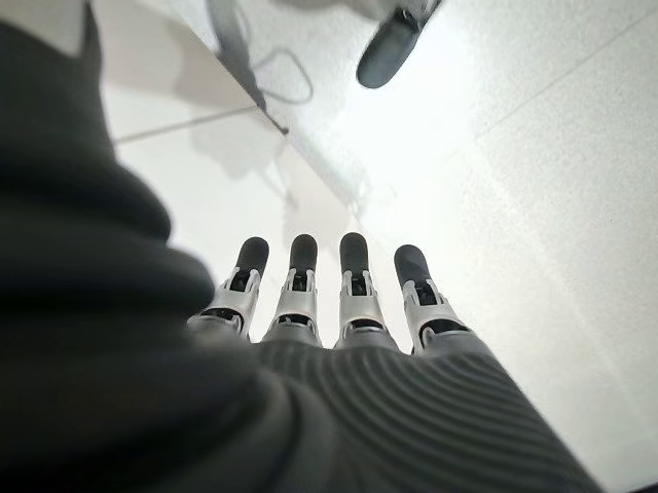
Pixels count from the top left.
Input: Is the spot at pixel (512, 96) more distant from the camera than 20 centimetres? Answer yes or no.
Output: Yes.
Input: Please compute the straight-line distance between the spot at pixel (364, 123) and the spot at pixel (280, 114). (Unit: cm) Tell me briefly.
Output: Roughly 15.7 centimetres.
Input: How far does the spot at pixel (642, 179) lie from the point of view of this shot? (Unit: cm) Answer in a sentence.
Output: I'd estimate 53.3 centimetres.
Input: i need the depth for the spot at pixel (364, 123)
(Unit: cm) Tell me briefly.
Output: Somewhere near 56.2 centimetres.
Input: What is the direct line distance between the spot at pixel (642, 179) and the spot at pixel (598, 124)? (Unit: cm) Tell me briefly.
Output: 13.9 centimetres
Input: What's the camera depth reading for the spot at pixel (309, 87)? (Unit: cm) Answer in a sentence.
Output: I'd say 54.3 centimetres.
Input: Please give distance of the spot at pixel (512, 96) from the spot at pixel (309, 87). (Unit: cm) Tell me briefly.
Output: roughly 34.3 centimetres
